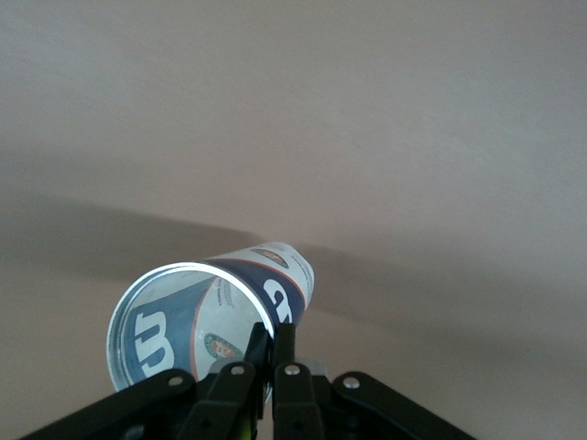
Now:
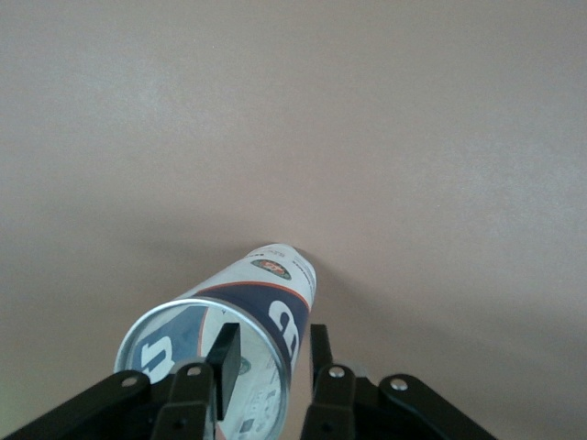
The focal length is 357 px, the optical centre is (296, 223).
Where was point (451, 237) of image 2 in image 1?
[390, 213]
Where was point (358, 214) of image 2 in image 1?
[318, 198]
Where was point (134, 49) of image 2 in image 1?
[90, 38]
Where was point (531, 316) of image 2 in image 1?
[442, 266]
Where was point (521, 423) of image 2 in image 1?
[433, 339]
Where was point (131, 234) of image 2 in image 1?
[108, 226]
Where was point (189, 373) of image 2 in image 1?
on the gripper
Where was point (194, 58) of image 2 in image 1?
[160, 52]
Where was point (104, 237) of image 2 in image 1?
[78, 231]
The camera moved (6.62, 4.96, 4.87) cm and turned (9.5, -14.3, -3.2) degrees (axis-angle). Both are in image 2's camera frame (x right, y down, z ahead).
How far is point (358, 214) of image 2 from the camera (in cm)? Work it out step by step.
Match in image 1: (318, 198)
Lens distortion: small
Without the rotation = (318, 198) rotated by (-9.5, 14.3, 3.2) degrees = (411, 262)
Shift in x = 411 - 358 = 53 px
Pixels from centre = 411 - 296 = 115 px
Depth = (focal length × move right - pixels from centre × move ahead) / shift = (357 × 6.62 - 115 × 4.87) / 53 = (2363.34 - 560.05) / 53 = 1803.29 / 53 = 34.0 cm
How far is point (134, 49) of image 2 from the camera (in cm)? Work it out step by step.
Match in image 1: (90, 38)
Lens distortion: small
Without the rotation = (90, 38) rotated by (-9.5, 14.3, 3.2) degrees = (212, 114)
Shift in x = 212 - 134 = 78 px
Pixels from centre = 212 - 296 = -84 px
Depth = (focal length × move right - pixels from centre × move ahead) / shift = (357 × 6.62 - (-84) × 4.87) / 78 = (2363.34 - (-409.08)) / 78 = 2772.42 / 78 = 35.5 cm
